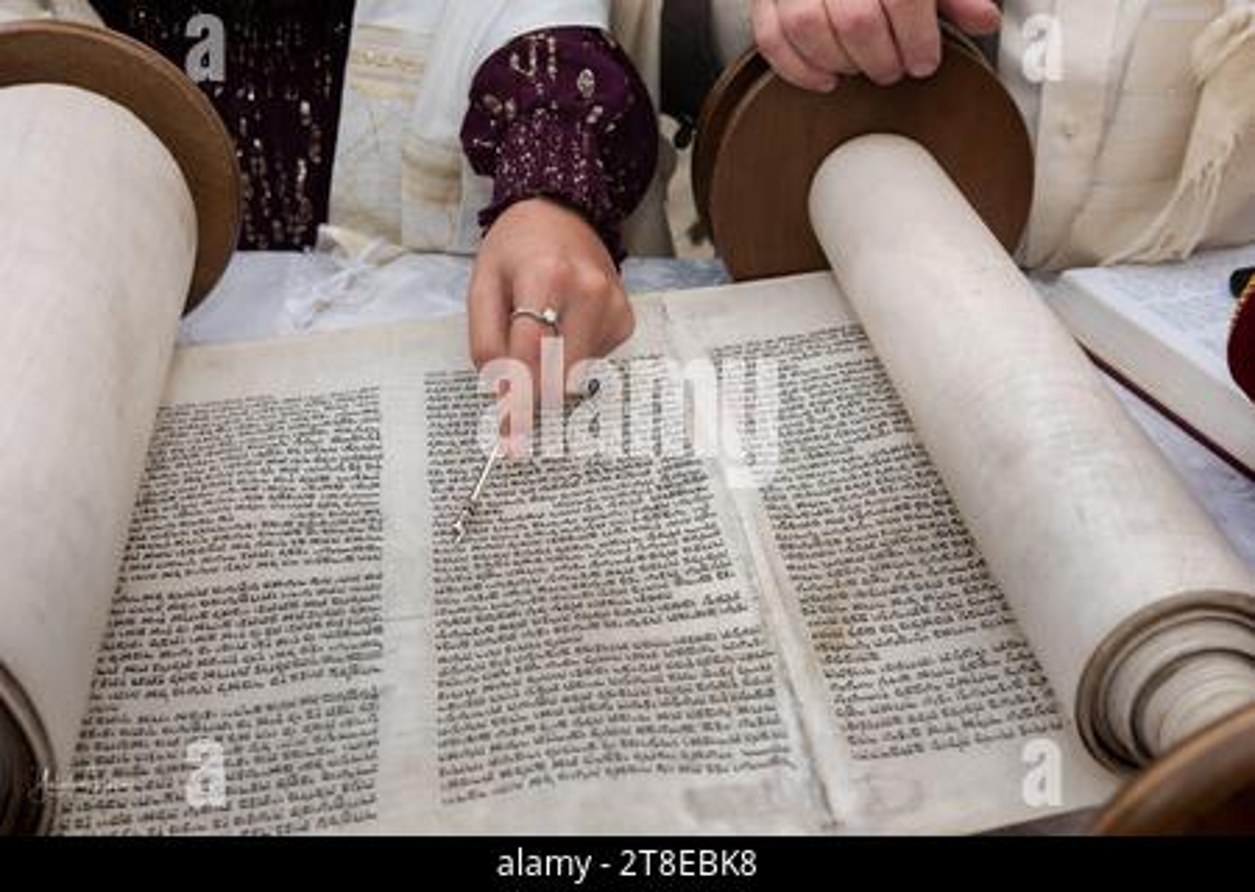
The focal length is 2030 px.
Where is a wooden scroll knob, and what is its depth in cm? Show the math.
Pixel: (815, 124)
Endpoints: (693, 177), (1024, 126)
Span in the image = sqrt((1024 - 693)^2 + (177 - 126)^2) = 335 px
Real span ≈ 20.0 cm
Depth = focal length * real span / span in the image = 2030 * 20.0 / 335 = 121.2 cm
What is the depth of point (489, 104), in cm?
129.1
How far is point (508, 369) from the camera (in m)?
1.124
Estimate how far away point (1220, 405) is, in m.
1.136
